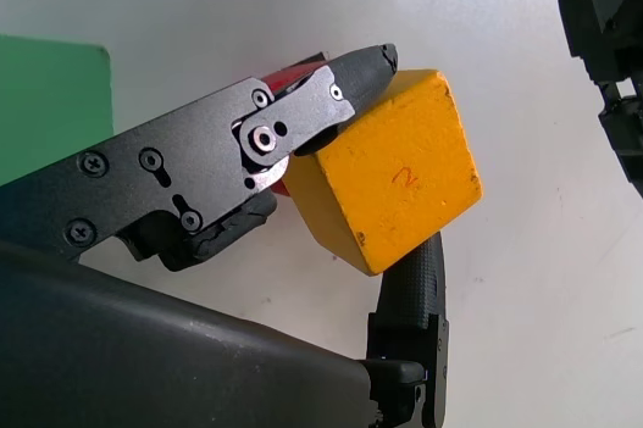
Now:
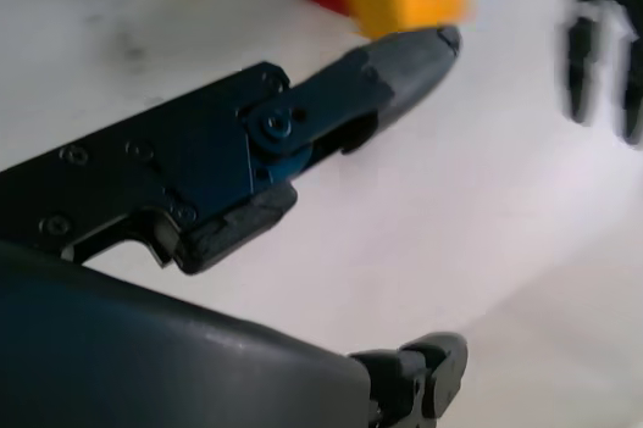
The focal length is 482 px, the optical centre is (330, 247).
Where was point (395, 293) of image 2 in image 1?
out of view
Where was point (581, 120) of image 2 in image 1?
out of view
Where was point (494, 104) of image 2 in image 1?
[553, 217]
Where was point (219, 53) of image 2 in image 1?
[160, 283]
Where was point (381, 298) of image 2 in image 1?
out of view
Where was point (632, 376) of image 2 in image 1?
out of view
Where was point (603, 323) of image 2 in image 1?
out of view
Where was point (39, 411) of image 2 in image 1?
on the gripper
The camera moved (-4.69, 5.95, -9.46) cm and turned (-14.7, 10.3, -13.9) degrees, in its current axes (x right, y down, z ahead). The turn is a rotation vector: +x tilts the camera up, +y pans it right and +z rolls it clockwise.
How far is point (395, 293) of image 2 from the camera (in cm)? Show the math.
In image 1: out of view, so can't triangulate
Estimated depth ≈ 59.2 cm
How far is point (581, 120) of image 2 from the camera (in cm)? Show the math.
In image 1: out of view, so can't triangulate
Estimated depth ≈ 42.4 cm
